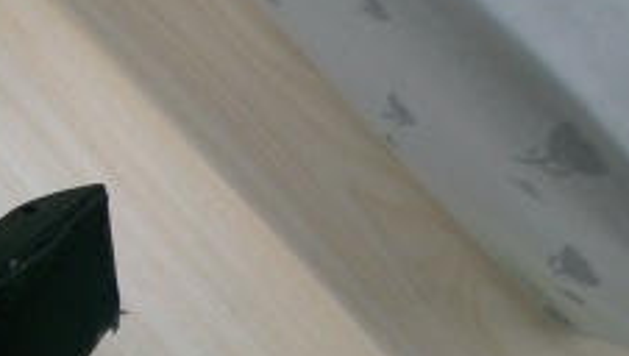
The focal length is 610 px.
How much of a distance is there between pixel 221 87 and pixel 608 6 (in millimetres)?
236

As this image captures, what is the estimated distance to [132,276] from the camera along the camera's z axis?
34.3 cm

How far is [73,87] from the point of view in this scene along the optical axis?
1.168ft

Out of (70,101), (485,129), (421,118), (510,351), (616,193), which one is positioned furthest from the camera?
(70,101)

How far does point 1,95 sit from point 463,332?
11.64 inches

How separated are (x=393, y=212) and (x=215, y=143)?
109 millimetres

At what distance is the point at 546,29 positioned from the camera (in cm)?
35.0

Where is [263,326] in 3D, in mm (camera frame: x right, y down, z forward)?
(-28, 82, 338)

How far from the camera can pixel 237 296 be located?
34.0 centimetres

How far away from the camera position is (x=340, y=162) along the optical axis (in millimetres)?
346

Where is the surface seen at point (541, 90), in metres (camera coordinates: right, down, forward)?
(0.060, -0.023, 0.157)

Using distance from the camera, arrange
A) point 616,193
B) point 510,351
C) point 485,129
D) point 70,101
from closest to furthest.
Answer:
point 616,193 → point 485,129 → point 510,351 → point 70,101

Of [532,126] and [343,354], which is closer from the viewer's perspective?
[532,126]

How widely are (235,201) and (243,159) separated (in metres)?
0.024

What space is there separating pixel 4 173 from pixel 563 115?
311 mm

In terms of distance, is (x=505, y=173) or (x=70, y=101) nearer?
(x=505, y=173)

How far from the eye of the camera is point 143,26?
1.178 feet

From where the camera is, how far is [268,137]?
0.349 m

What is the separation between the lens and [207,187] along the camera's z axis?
347 mm

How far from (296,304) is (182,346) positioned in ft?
0.218

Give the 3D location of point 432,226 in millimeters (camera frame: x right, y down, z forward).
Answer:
(67, 28, 340)

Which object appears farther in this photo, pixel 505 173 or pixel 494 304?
pixel 494 304

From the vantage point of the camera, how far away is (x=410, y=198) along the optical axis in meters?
0.342
